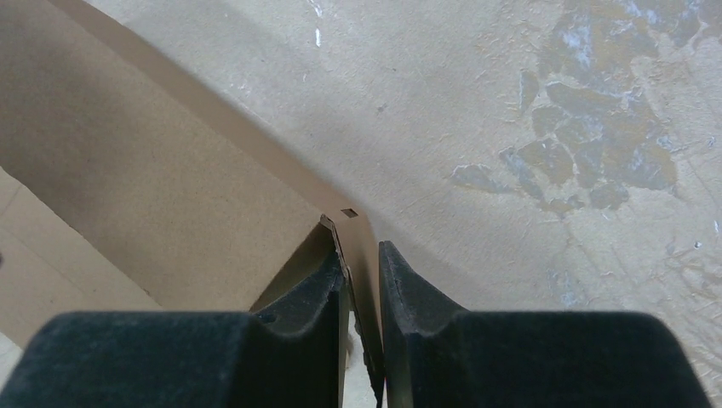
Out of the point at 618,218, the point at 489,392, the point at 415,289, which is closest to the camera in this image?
the point at 489,392

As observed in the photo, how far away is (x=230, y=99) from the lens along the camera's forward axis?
208 millimetres

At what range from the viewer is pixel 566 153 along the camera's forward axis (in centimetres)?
19.5

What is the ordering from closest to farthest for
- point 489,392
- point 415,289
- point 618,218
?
point 489,392 < point 415,289 < point 618,218

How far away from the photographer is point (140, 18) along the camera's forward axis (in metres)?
0.210

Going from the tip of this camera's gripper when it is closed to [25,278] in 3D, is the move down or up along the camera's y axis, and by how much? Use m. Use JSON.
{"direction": "down", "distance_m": 0.026}

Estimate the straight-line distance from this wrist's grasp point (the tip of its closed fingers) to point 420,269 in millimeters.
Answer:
64

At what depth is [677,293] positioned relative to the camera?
19.3cm

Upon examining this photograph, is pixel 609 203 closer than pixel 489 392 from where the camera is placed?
No

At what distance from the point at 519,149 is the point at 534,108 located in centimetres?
2.3

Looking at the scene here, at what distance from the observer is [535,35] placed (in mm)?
194

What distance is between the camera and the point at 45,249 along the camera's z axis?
218 millimetres

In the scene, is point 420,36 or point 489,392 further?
point 420,36

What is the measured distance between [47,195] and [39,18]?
9.4cm

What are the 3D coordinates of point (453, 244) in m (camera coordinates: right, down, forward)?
(0.046, 0.019, 0.201)

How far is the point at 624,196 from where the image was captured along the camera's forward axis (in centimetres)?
19.3

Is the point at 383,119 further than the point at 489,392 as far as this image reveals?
Yes

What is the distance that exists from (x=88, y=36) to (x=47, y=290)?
149 mm

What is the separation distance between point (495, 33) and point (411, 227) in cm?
11.3

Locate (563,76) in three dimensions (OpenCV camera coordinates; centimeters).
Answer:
(10.3, -7.1, 19.4)

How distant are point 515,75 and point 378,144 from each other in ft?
0.267

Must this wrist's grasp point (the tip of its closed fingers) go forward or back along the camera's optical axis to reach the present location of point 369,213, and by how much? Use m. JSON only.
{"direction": "forward", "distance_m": 0.055}

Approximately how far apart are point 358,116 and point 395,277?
12.3cm

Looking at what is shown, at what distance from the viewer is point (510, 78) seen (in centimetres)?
19.6

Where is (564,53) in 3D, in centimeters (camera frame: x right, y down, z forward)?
(10.4, -8.3, 19.3)

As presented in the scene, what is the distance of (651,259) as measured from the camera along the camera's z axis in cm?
19.3

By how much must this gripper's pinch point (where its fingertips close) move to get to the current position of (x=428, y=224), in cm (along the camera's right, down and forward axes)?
(3.5, -0.7, 5.2)
